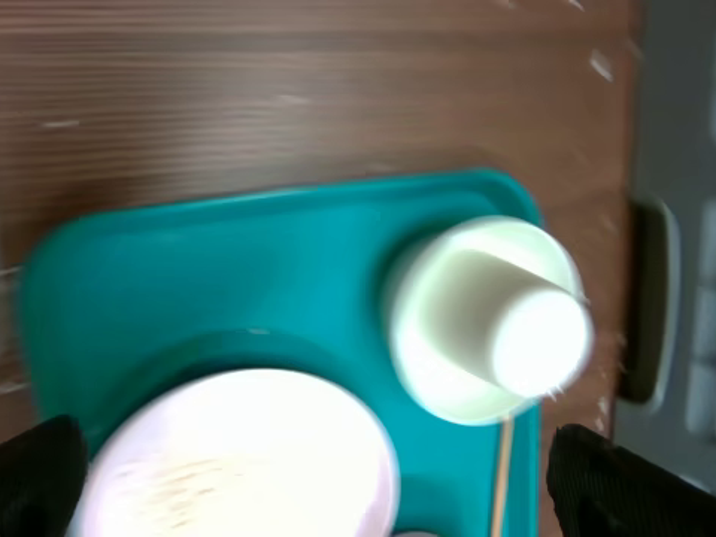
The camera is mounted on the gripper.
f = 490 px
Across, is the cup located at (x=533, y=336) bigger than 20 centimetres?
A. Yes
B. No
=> B
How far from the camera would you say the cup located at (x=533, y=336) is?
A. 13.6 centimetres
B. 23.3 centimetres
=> B
